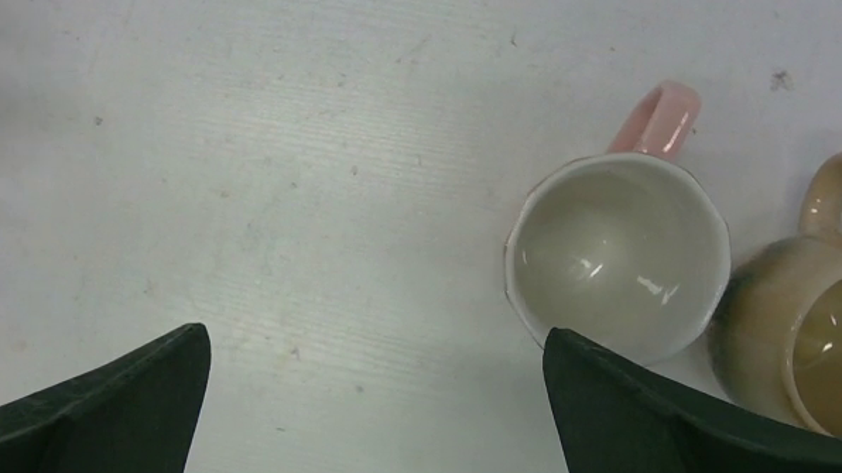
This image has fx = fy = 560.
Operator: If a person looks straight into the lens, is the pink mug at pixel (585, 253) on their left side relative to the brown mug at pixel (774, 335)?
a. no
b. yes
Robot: a
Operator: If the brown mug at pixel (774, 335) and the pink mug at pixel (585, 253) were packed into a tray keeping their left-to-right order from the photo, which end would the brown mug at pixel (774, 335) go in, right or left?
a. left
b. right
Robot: b
